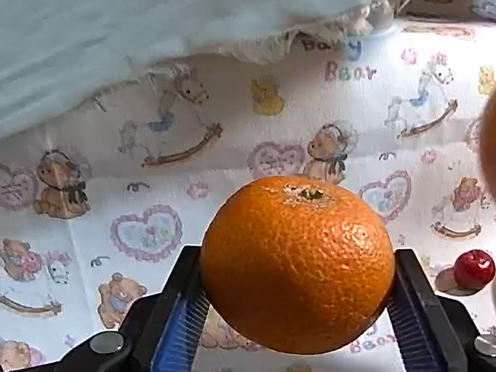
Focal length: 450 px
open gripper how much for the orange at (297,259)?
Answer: Probably around 4.5 cm.
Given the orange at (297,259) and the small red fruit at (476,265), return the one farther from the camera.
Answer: The small red fruit is the more distant one.
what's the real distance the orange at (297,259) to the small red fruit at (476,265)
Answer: About 19.4 cm, straight-line.
